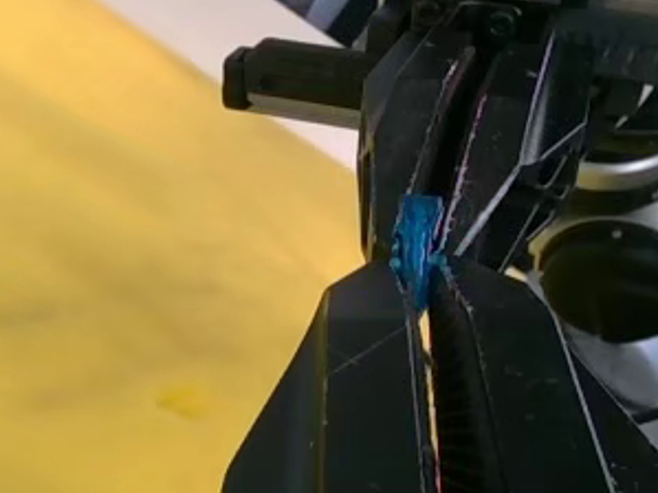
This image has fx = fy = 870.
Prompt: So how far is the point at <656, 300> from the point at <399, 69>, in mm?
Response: 232

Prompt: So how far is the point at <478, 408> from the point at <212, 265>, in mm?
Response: 300

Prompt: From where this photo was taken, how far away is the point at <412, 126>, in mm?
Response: 126

